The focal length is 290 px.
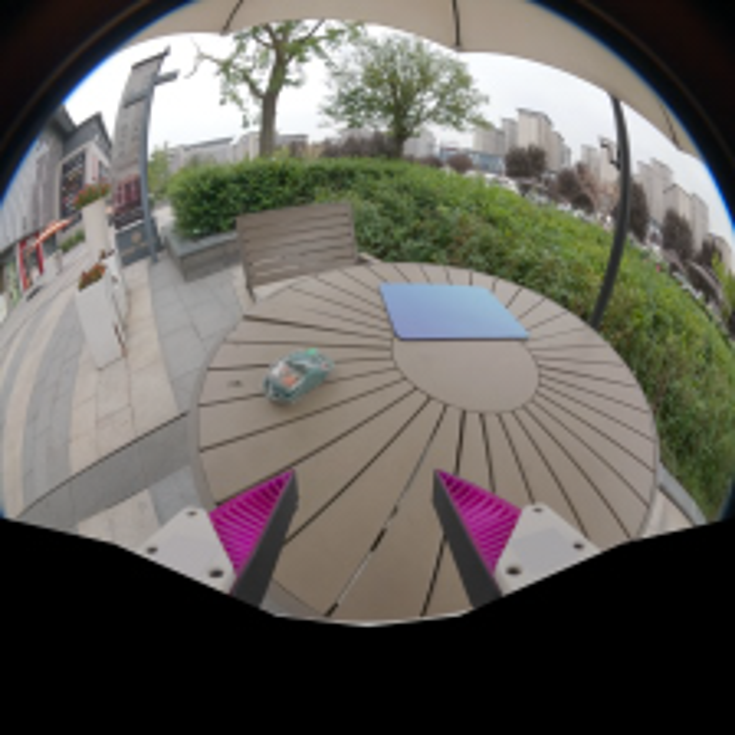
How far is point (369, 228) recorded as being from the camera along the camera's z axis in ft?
7.677

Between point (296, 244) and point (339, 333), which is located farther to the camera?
point (296, 244)

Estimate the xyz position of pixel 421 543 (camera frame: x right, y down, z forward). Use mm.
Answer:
(47, 154, 213)

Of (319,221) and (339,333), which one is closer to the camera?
(339,333)

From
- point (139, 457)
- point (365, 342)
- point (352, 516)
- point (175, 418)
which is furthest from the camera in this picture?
point (175, 418)

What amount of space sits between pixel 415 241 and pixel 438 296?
1954mm

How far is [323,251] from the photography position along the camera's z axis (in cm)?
107.6

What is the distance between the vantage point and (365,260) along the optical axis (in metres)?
1.138

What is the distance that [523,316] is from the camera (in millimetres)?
547

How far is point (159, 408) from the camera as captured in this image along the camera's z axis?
125.7 cm

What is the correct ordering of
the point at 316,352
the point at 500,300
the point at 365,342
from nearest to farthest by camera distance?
the point at 316,352 → the point at 365,342 → the point at 500,300

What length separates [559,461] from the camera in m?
0.273

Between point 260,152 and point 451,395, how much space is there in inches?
193.00

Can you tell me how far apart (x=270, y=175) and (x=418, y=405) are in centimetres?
350.4

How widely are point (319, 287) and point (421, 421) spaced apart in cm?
39.5

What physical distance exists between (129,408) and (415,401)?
170.6 cm

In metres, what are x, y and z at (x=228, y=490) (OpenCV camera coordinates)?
(-0.137, 0.122, 0.239)

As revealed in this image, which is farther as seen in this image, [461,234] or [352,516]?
[461,234]

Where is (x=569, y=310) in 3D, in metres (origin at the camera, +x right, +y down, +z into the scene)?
(1.167, -0.327, 1.337)

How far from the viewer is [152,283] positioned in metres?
2.600

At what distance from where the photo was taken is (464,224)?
1.873m

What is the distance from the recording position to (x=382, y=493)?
252 mm

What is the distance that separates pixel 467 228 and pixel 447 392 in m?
1.942
